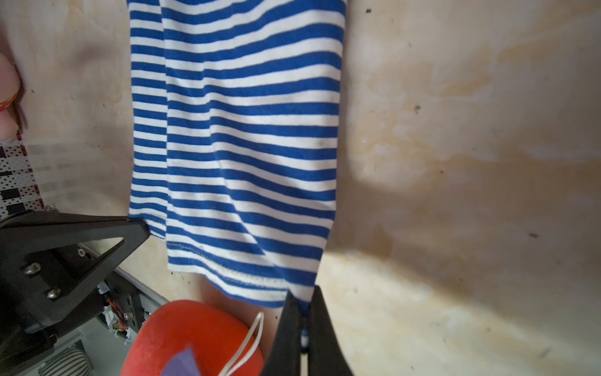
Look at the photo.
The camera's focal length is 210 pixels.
**Question:** Roughly how far is the spot at pixel (401,25) from the spot at pixel (440,234) in the actual scene? Give it in inches. No need to be exact.
**Answer:** 3

**Question:** Roughly how far is the spot at pixel (462,250) from the spot at pixel (347,223) in the actual scene? Give it in inches. No need to be exact.
**Answer:** 2

**Question:** Roughly how far is the spot at pixel (395,103) from the spot at pixel (83,82) in the actual scene? Give it in inches. No need to be exact.
**Answer:** 13

**Question:** What depth does the camera see the spot at pixel (83,82) at? Give it in inches. No need to be exact.
**Answer:** 9

